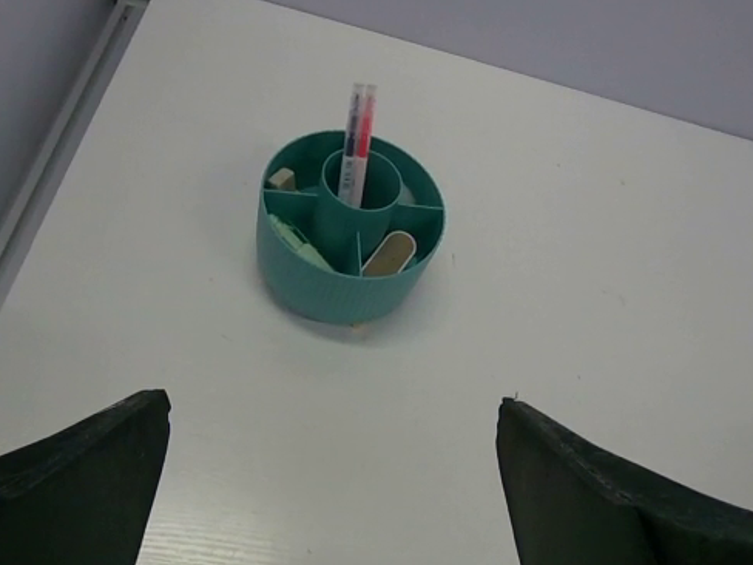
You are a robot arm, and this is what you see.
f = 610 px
In the left-right direction, how far is the teal organiser cup seen at (320, 286) from the fingers? Tell me briefly.
Answer:
About 2.1 centimeters to the left.
the depth at the teal organiser cup seen at (320, 286)? Tell me briefly.
Answer:
It's about 45.9 centimeters away.
